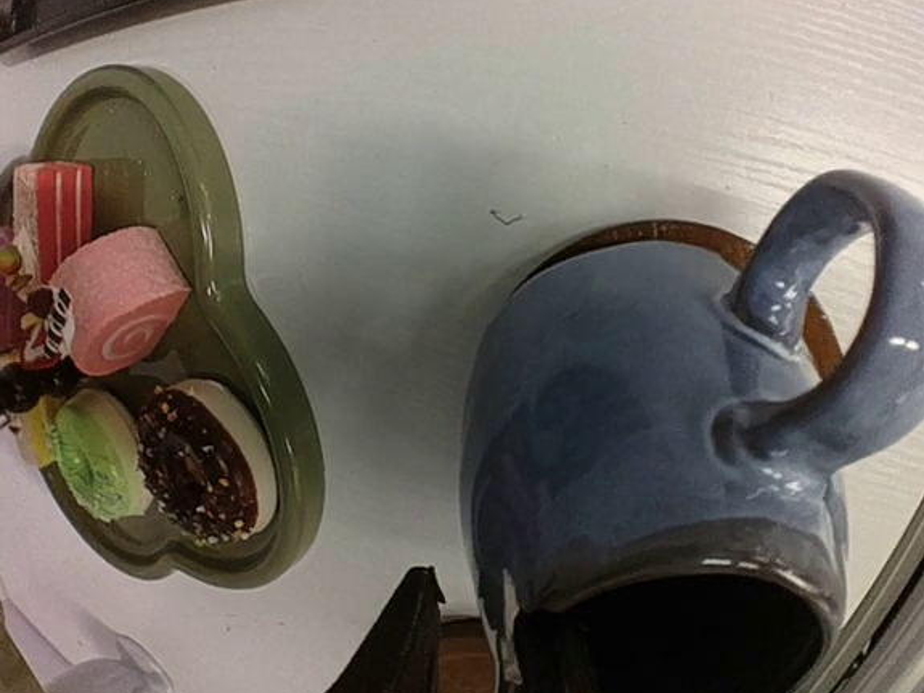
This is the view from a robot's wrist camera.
Of right or left, which half of the picture contains the green doughnut?
Answer: left
Tap the jug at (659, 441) on its side nearest the green doughnut. Does it scoot left or right as the camera sees it?
Answer: right
Suppose I mirror this picture across its vertical axis. Would the jug then appear on the right or left?
Answer: left
In a depth map from this camera where larger values mean farther, would the green doughnut have a smaller value than the jug?
Answer: no
If two balls were rolled at equal speed straight from the camera, one to the jug and one to the green doughnut, which object would be hit later, the jug or the green doughnut?
Answer: the green doughnut
